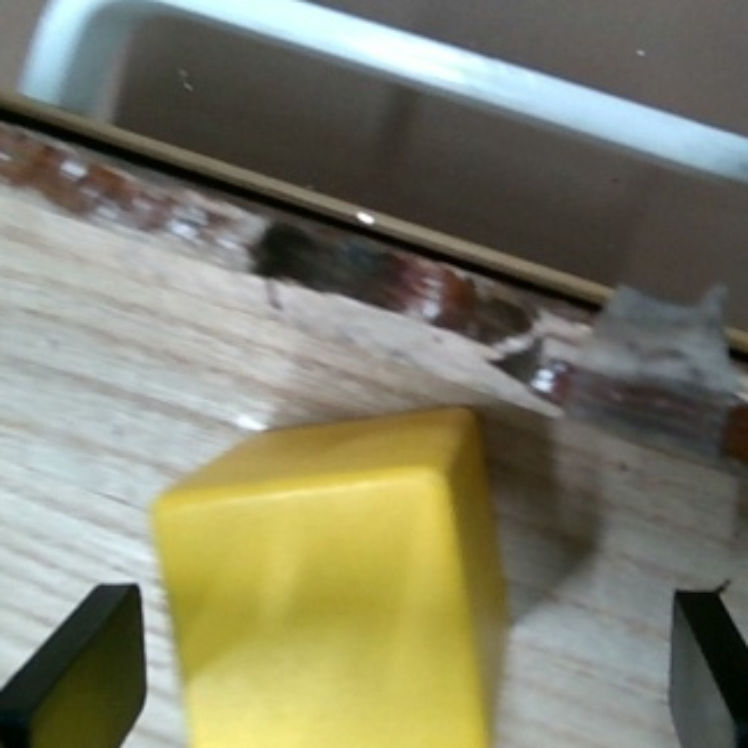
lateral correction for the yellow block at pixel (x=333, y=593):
Left 1.1 cm.
